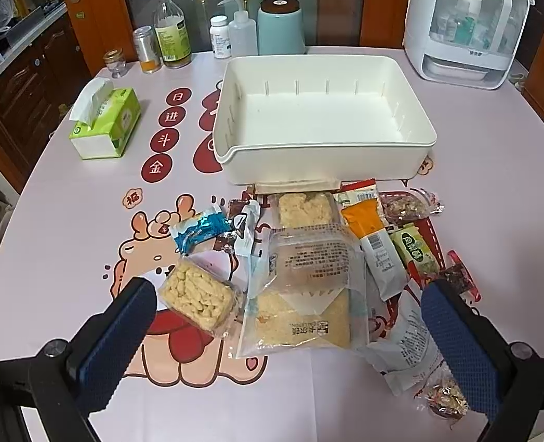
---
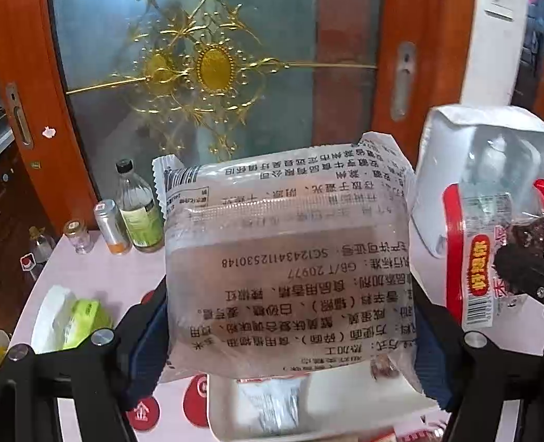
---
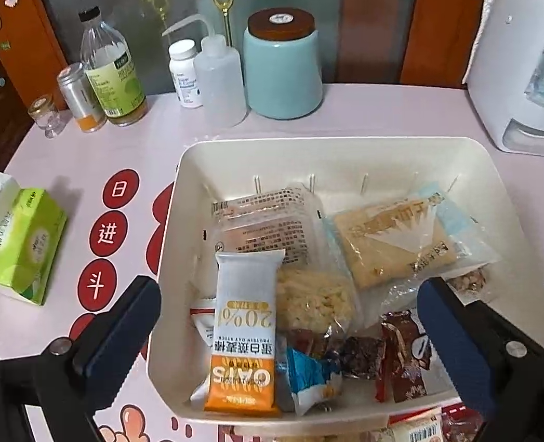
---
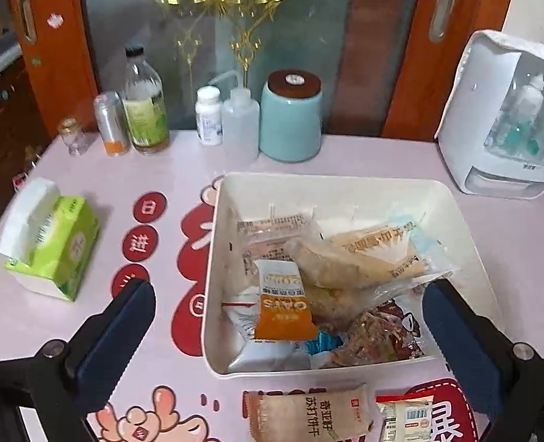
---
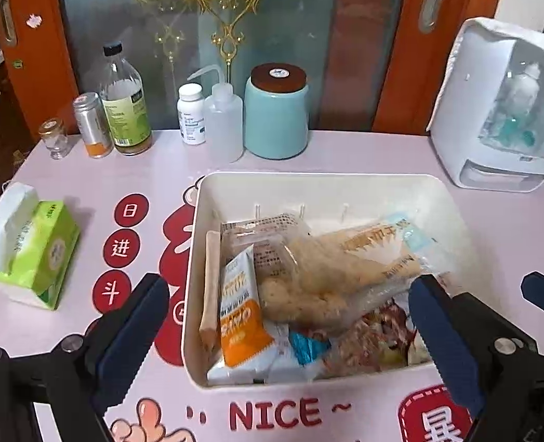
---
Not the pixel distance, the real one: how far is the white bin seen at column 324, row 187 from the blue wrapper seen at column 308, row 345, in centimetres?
20.4

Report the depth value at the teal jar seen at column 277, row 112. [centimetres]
46.0

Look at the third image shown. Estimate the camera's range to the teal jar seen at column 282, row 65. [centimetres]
36.1

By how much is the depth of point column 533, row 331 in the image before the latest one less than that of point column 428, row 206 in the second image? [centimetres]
22.5

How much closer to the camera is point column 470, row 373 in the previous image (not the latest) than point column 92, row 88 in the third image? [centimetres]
33.8

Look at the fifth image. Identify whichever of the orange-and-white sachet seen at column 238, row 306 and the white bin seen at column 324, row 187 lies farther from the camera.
white bin

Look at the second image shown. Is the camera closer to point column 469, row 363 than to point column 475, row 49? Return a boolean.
True

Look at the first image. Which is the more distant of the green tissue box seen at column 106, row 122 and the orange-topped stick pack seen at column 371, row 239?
green tissue box

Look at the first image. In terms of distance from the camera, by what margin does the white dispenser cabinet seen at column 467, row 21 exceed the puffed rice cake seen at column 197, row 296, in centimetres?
13.2

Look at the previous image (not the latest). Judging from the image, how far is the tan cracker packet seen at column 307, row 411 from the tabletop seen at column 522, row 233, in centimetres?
49.7

